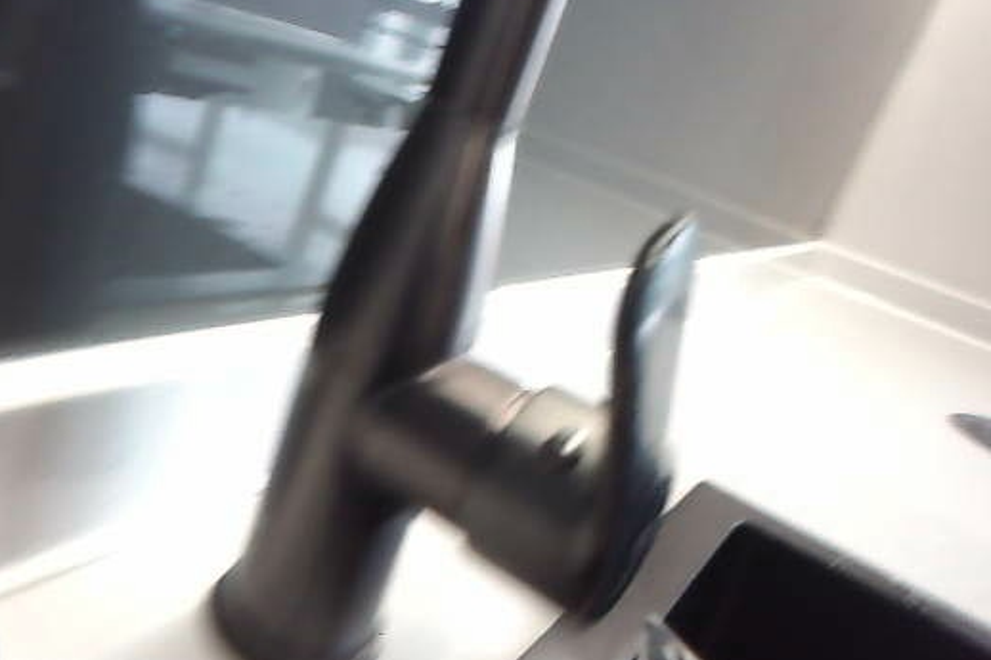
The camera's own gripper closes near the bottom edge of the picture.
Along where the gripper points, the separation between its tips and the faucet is 6.6 centimetres.
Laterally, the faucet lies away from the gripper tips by 3.9 centimetres to the right.
